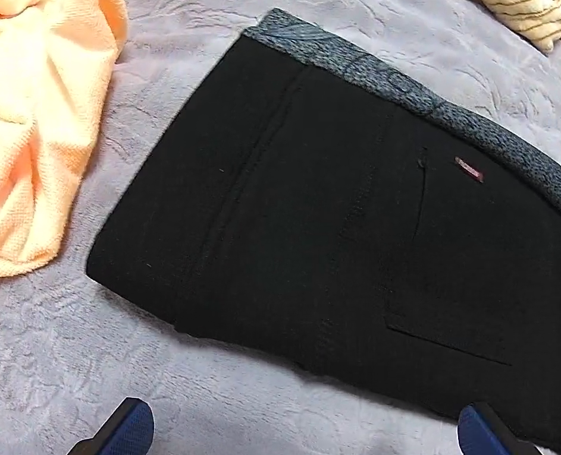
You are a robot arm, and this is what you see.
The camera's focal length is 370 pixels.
So how far away from us is the black pants at pixel (x=360, y=254) in this picture? -> 16.7 cm
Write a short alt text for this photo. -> A gripper's two fingertips reach toward folded clothing lying on a soft, pale grey surface.
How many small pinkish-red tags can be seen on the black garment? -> There is one small pinkish-red tag.
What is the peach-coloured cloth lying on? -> It is lying on a soft, pale grey textured blanket or cover.
Tell me how far into the scene the surface at (x=231, y=365) sits, measured from the camera. -> 15.6 cm
